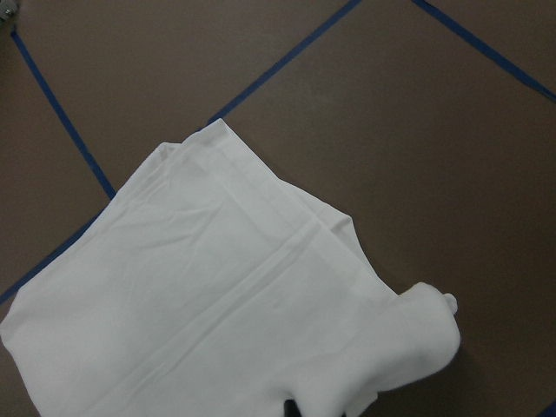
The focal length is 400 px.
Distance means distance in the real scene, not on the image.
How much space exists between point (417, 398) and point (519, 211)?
177 mm

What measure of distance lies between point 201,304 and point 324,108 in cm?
23.4

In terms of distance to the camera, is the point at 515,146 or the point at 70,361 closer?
the point at 515,146

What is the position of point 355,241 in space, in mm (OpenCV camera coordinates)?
(70, 32, 367)

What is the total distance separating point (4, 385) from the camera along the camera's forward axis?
419 mm

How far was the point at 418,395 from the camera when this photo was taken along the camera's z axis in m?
0.320

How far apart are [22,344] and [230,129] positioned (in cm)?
31.9

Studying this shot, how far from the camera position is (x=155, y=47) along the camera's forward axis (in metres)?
0.506

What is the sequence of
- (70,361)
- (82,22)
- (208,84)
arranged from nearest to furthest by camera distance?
(70,361)
(208,84)
(82,22)

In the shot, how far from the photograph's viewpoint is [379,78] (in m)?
0.411

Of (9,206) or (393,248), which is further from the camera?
(9,206)

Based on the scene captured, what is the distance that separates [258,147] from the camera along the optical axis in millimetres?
424

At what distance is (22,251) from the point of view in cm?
46.4

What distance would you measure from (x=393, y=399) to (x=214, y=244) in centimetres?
21.1

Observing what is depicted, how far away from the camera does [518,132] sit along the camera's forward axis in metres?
0.360

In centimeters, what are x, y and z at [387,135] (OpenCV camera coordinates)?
(10.5, -6.9, 39.1)

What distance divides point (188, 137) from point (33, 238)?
218 millimetres

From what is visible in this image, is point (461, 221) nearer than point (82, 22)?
Yes

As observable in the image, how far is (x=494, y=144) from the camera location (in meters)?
0.362

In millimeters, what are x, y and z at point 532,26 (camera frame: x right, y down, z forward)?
(245, -175, 387)

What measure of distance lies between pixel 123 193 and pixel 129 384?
0.648ft

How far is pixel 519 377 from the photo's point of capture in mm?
306

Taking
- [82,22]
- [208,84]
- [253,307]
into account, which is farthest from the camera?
[82,22]
